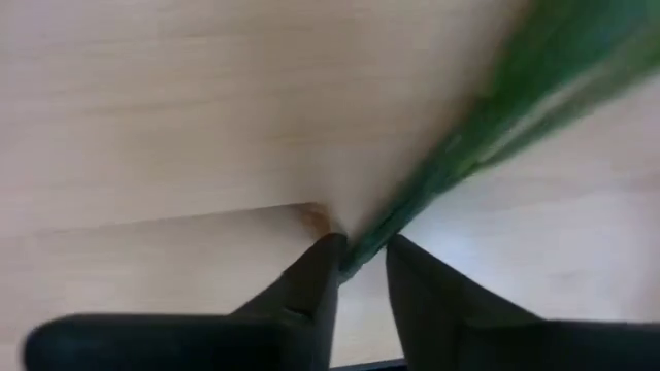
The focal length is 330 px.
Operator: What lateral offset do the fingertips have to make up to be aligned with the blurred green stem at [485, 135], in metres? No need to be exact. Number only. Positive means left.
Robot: -0.03
